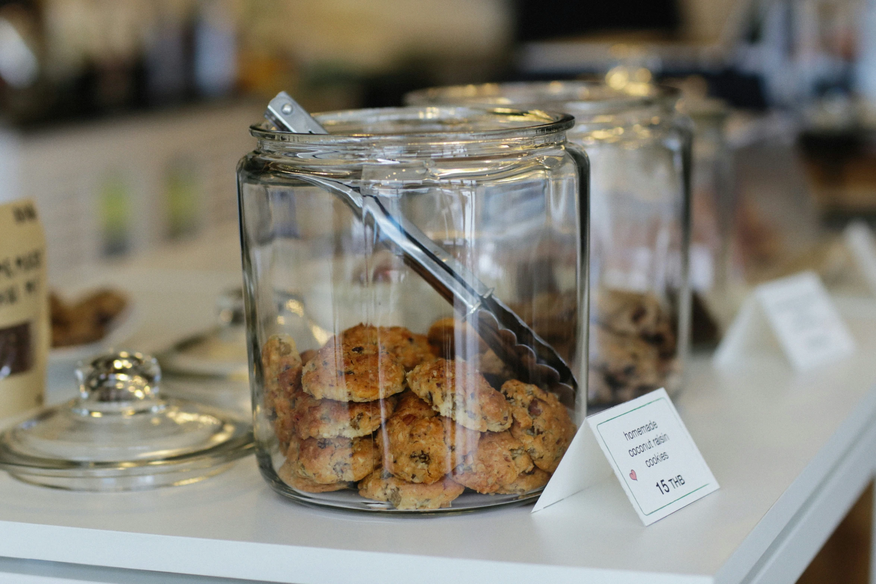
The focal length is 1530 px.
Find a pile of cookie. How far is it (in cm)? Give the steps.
Location: (409, 416)
Endpoints: (264, 397), (572, 437)
Span in pixels = √((572 - 264)² + (437 - 397)²) = 311 px
Physical span ≈ 16.1 cm
Distance from the camera = focal length × physical span / span in pixels = 1530 × 16.1 / 311 = 79.2 cm
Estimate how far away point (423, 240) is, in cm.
79.9
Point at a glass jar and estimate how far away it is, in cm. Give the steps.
Location: (384, 321)
Endpoints: (388, 510), (434, 107)
Span in pixels = √((434 - 388)² + (510 - 107)²) = 406 px
Physical span ≈ 21.4 cm
Distance from the camera = focal length × physical span / span in pixels = 1530 × 21.4 / 406 = 80.6 cm
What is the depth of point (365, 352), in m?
0.80
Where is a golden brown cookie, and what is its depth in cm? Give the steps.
Location: (409, 491)
Endpoints: (359, 486), (461, 494)
Span in pixels = √((461 - 359)² + (494 - 486)²) = 102 px
Physical span ≈ 5.3 cm
Distance from the camera = focal length × physical span / span in pixels = 1530 × 5.3 / 102 = 79.5 cm
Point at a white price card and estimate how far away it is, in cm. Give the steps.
Location: (787, 326)
Endpoints: (724, 334), (842, 319)
Span in pixels = √((842 - 724)² + (334 - 319)²) = 119 px
Physical span ≈ 8.8 cm
Distance from the camera = focal length × physical span / span in pixels = 1530 × 8.8 / 119 = 113.1 cm
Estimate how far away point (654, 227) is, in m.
1.10
